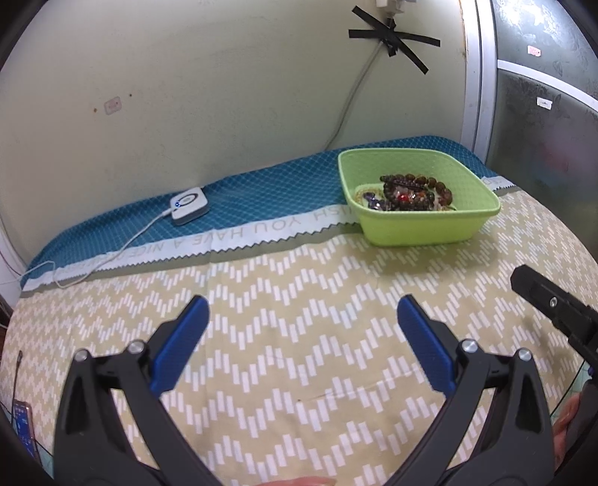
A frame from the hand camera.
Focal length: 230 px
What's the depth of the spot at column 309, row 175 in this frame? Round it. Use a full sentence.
In camera coordinates, the spot at column 309, row 175 has a depth of 37 centimetres.
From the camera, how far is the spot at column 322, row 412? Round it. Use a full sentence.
The spot at column 322, row 412 lies at roughly 11 centimetres from the camera.
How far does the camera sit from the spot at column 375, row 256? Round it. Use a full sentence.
Measured from the camera, the spot at column 375, row 256 is 21 centimetres away.
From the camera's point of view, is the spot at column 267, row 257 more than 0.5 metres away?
no
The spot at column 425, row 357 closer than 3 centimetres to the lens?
no
